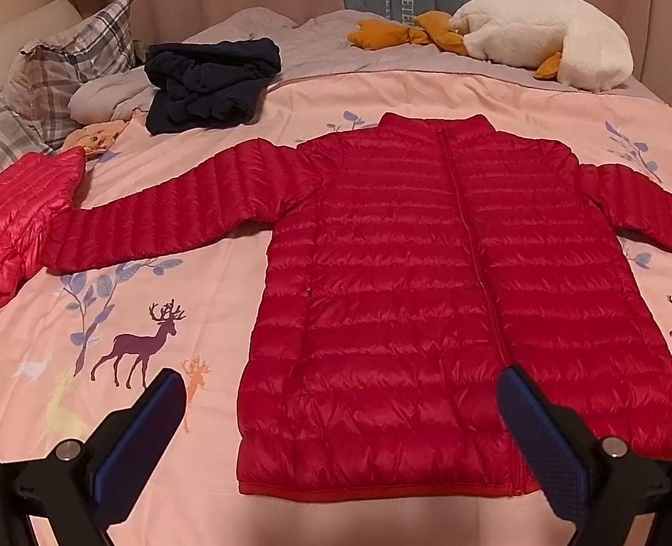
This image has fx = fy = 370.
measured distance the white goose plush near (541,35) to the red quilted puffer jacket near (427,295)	29.4 inches
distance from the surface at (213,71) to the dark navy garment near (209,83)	1.3 inches
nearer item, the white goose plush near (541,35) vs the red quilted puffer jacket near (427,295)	The red quilted puffer jacket
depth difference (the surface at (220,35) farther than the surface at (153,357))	28.1 inches
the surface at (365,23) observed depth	34.4 inches
